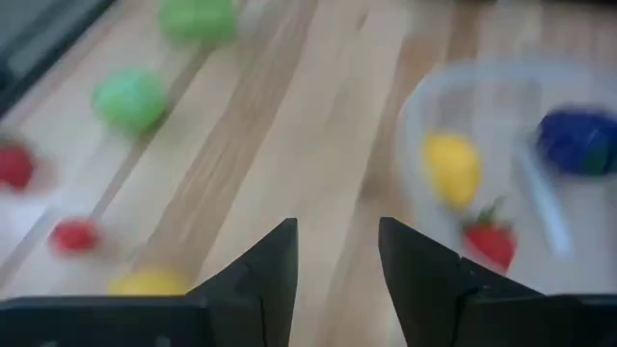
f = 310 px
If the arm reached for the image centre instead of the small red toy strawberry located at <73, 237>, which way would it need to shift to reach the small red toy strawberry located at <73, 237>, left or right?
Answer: left
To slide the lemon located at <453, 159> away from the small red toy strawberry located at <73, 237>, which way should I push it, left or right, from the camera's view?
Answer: right
